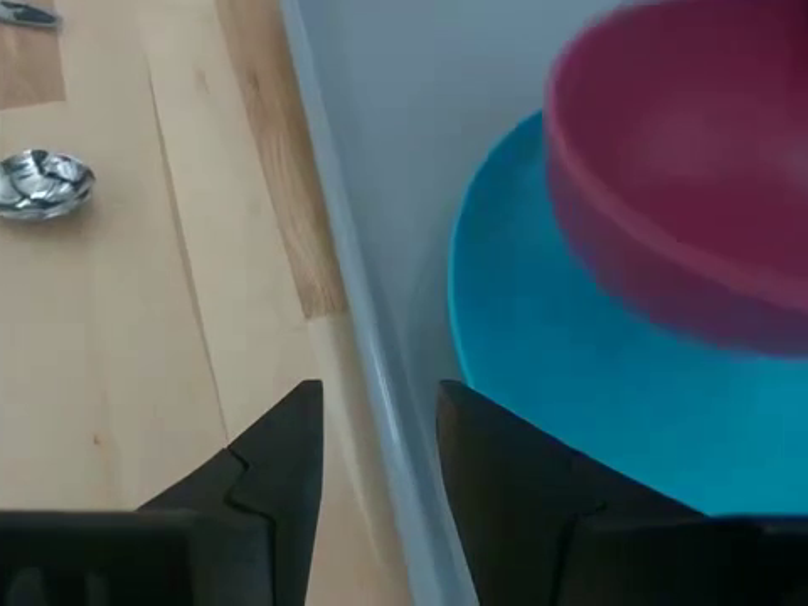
In the gripper's camera frame, the direction toward the round blue plate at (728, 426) is down.
The sideways and vertical offset from the gripper's axis to the deep pink bowl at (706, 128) is 5.3 inches right and 1.9 inches up.
Measured against the claw, the round blue plate lies right.
The remaining forward travel before the fingers are even with the round blue plate is 4.0 inches.
